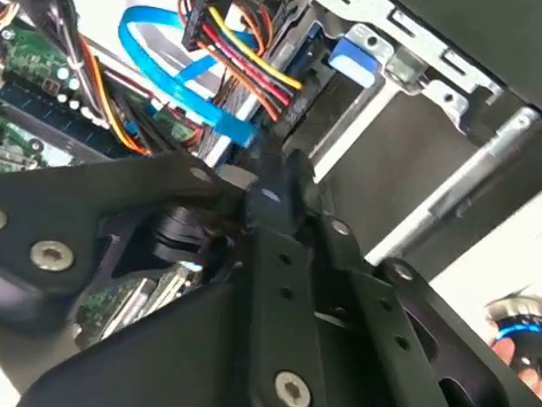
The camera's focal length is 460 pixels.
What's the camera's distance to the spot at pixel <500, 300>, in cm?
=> 44.0
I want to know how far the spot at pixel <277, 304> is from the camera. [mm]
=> 82
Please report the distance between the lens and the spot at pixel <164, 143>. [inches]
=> 10.8
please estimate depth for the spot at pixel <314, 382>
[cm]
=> 7.0
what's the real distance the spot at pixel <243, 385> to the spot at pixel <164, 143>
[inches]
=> 8.9
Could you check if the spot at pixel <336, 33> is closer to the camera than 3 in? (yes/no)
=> no
